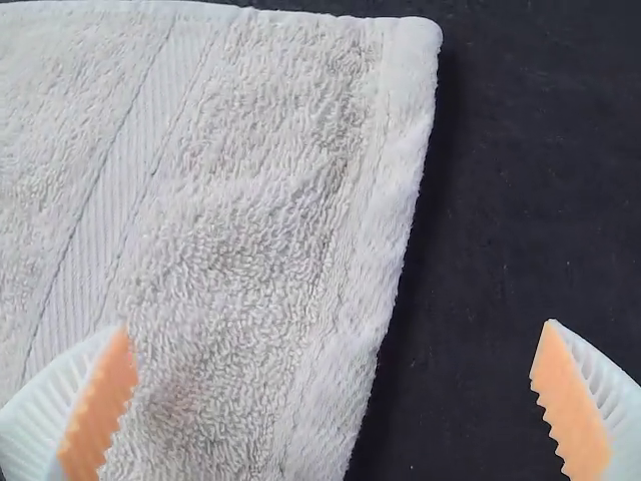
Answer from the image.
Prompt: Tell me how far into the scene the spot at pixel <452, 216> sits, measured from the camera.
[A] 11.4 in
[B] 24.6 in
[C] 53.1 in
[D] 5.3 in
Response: D

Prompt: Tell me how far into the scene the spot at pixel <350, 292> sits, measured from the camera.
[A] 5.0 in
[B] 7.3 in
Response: A

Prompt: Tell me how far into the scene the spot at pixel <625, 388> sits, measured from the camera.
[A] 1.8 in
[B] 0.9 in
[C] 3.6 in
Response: C

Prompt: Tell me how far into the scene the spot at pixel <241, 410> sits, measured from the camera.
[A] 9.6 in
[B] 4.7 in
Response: B

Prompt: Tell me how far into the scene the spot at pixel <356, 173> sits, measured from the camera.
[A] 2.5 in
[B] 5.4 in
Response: B

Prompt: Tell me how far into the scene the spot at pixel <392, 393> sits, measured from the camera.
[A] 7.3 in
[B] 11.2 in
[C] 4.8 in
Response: C

